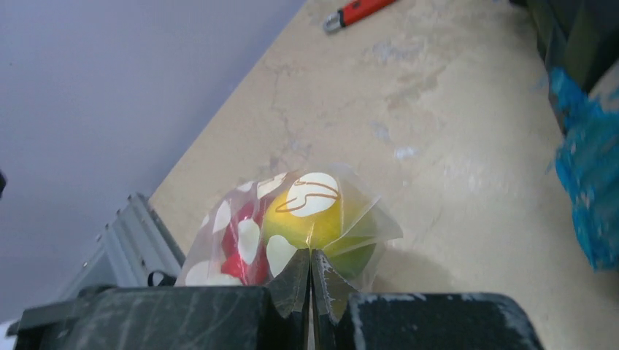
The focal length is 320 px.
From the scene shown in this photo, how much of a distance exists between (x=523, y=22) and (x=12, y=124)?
1.943 feet

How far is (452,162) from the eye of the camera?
0.936 feet

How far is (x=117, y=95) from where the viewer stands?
44.4 cm

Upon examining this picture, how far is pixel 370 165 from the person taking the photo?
1.077 ft

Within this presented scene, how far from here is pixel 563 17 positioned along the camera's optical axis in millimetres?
168

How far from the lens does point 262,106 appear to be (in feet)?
1.518

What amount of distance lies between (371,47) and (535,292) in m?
0.317

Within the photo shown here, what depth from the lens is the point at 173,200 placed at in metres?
0.475

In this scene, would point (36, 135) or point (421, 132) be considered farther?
point (36, 135)

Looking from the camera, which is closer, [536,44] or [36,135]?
[536,44]

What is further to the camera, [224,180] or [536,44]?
[224,180]

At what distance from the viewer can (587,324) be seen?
0.646 ft

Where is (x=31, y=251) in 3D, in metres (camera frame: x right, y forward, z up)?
(-0.418, 0.461, -0.107)

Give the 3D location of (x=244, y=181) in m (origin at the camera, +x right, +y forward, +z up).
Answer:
(-0.091, 0.412, -0.003)

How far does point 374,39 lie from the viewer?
406 mm

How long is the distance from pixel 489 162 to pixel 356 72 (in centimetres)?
19.9

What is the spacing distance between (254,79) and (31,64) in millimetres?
277

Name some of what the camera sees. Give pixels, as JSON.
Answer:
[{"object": "red-handled metal wrench", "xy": [361, 9]}, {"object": "clear white-dotted plastic zip-top bag", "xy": [293, 211]}]
